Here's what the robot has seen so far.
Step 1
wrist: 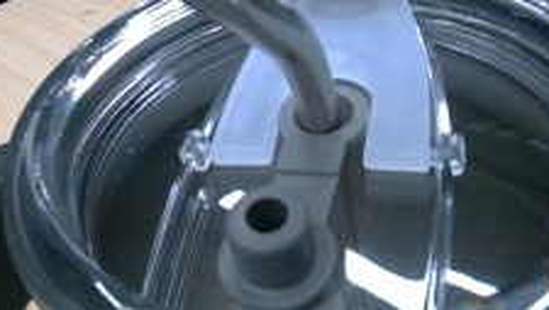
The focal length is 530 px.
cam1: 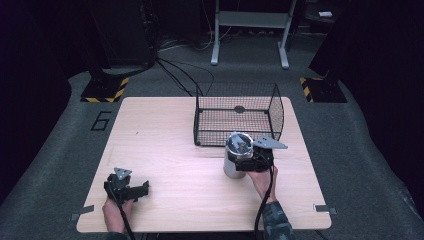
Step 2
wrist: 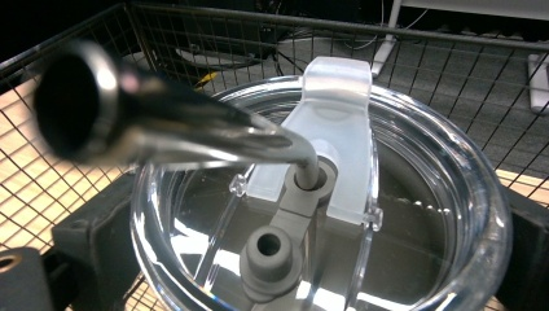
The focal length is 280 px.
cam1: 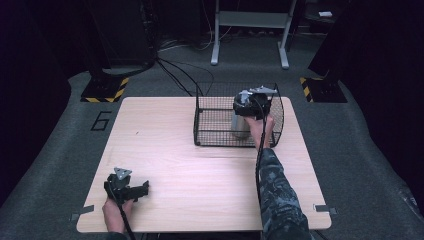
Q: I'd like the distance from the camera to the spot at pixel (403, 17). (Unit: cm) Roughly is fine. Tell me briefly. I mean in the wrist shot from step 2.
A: About 166 cm.
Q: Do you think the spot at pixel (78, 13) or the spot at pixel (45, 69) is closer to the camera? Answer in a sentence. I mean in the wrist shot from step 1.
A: The spot at pixel (45, 69) is nearer.
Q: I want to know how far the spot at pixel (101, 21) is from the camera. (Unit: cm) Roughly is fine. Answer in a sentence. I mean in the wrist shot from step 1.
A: It's about 47 cm away.
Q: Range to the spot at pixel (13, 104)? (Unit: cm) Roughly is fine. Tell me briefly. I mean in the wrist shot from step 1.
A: Estimated at 38 cm.
